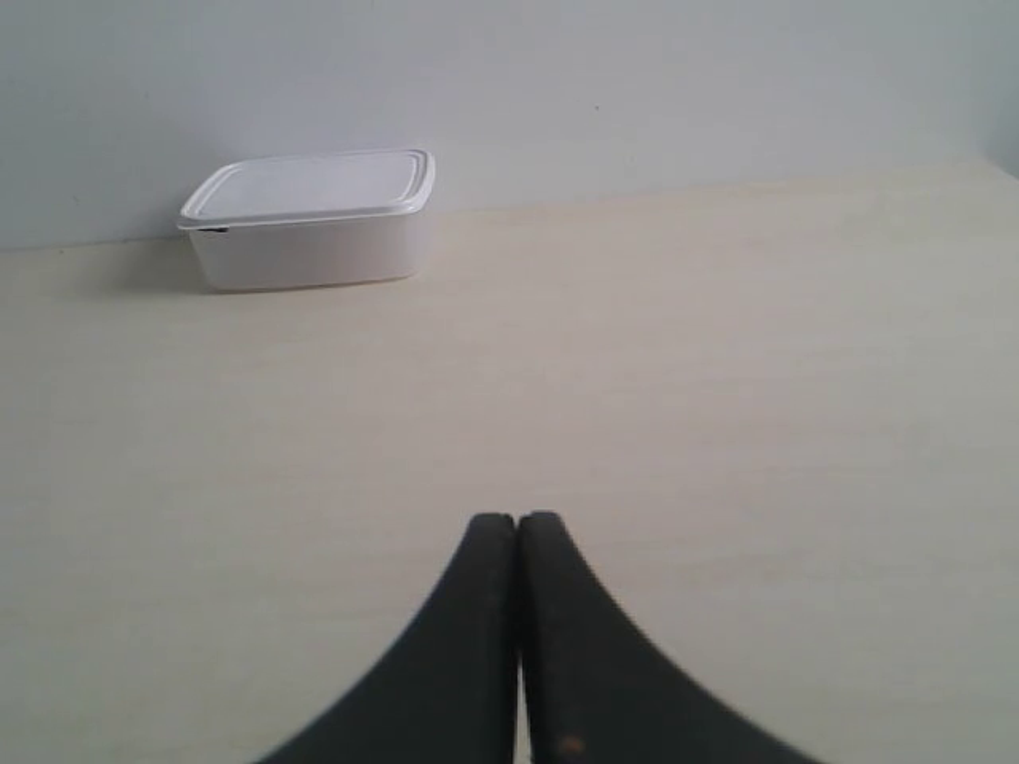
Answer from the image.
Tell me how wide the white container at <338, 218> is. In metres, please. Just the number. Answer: 0.177
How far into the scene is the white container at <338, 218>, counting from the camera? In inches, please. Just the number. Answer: 22.8
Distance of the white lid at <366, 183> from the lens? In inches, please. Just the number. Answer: 24.4
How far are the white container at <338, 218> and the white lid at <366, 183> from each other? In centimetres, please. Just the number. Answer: 5.6
